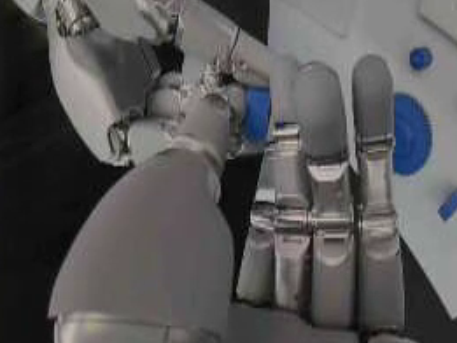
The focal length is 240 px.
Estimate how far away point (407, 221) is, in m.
0.195
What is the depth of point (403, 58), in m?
0.154
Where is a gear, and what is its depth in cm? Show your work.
Location: (408, 135)
Endpoints: (413, 98), (413, 174)
Size in the image = 174 - 98 = 76 px
Real size ≈ 5.0 cm
Distance from the camera = focal length × real size / size in the image = 240 × 5.0 / 76 = 15.8 cm
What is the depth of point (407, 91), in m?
0.161
